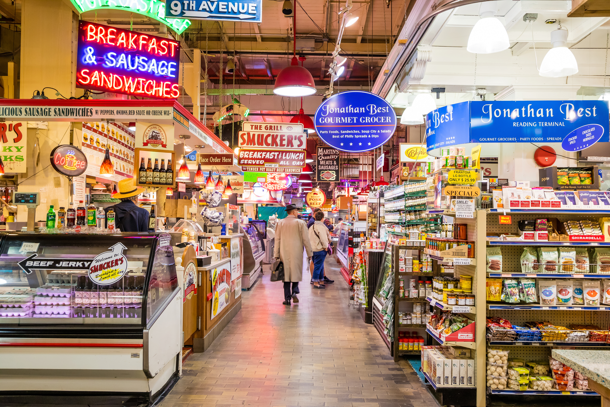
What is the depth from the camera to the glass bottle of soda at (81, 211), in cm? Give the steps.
Edges: (81, 200), (80, 225)
Physical size across the line of sight ≈ 27.9 cm
Size in pixels = √((81 - 80)² + (225 - 200)²) = 25 px
Focal length ≈ 400 px
Distance from the camera = focal length × physical size / size in pixels = 400 × 27.9 / 25 = 446.4 cm
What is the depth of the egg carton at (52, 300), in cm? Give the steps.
Edges: (33, 300), (70, 300)
Physical size across the line of sight ≈ 34.7 cm
Size in pixels = 70 - 33 = 37 px
Distance from the camera = focal length × physical size / size in pixels = 400 × 34.7 / 37 = 375.1 cm
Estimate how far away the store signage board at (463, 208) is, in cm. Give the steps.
Edges: (455, 208), (474, 208)
Physical size across the line of sight ≈ 19.5 cm
Size in pixels = 474 - 455 = 19 px
Distance from the camera = focal length × physical size / size in pixels = 400 × 19.5 / 19 = 410.5 cm
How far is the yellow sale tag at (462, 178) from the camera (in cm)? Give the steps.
Edges: (447, 176), (476, 176)
Physical size across the line of sight ≈ 29.8 cm
Size in pixels = 476 - 447 = 29 px
Distance from the camera = focal length × physical size / size in pixels = 400 × 29.8 / 29 = 411.0 cm
